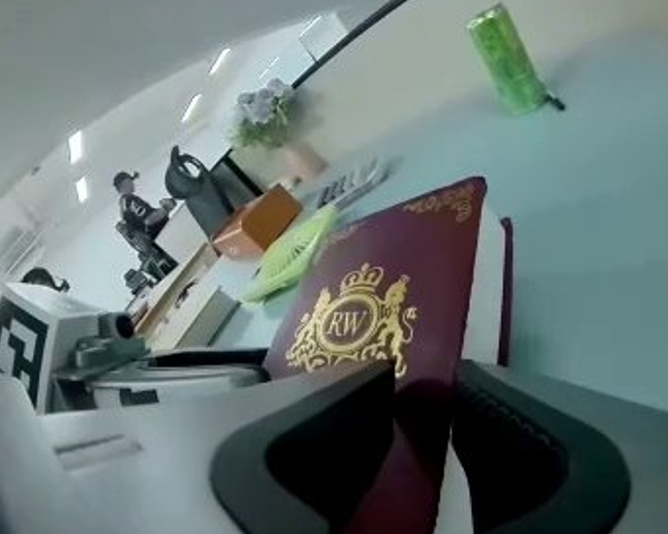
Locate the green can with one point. x=505, y=55
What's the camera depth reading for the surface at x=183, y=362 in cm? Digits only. 23.0
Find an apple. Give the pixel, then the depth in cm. not in the image
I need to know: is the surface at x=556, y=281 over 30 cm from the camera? no
